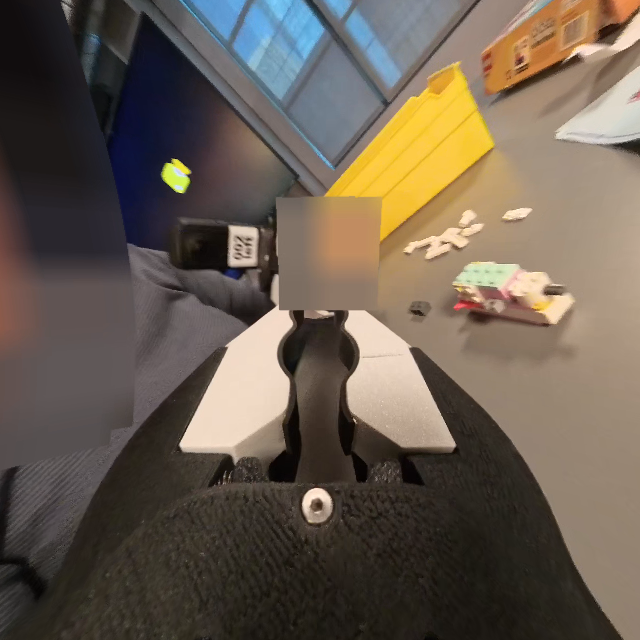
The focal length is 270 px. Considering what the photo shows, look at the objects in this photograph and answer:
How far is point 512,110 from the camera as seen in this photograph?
14.32 inches

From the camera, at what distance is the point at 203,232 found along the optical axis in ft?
0.776

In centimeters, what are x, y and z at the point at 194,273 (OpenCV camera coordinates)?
(-19.4, -7.2, 41.3)

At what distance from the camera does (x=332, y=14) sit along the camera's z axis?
7.122 ft

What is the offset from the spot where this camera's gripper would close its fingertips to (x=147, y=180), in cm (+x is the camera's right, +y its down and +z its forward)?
(-101.6, -81.2, 143.2)

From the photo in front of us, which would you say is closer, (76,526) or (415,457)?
(415,457)

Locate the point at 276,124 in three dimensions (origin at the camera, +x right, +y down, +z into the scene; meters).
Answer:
(-0.429, -1.911, 2.629)

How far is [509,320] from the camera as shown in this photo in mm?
164

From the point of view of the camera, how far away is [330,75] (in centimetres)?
239.8

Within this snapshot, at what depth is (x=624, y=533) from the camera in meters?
0.085

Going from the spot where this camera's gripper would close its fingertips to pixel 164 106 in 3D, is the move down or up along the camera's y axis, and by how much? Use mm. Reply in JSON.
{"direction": "up", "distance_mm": 1093}

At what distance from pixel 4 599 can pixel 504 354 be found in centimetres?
34.2

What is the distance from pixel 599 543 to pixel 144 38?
6.671ft

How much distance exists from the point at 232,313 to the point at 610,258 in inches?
16.92

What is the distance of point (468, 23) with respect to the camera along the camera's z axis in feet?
6.714

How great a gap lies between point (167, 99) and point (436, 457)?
1932 mm

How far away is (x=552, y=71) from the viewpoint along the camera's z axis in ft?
1.127

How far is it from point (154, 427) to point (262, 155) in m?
1.720

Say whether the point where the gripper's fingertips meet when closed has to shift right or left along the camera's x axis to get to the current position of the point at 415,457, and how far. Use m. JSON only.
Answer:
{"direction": "right", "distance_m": 0.022}

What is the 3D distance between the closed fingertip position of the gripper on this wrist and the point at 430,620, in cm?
12.9

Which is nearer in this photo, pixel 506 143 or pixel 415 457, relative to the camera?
pixel 415 457

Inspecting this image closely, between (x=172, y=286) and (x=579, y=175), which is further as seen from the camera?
(x=172, y=286)

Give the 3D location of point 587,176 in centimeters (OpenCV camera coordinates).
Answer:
(18.8, -10.1, 18.9)

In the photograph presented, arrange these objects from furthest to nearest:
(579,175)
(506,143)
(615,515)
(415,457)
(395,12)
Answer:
(395,12)
(506,143)
(579,175)
(615,515)
(415,457)

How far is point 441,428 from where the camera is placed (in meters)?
0.068

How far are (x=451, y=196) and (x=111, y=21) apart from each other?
3.156 m

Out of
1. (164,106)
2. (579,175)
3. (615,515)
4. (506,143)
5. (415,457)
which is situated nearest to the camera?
(415,457)
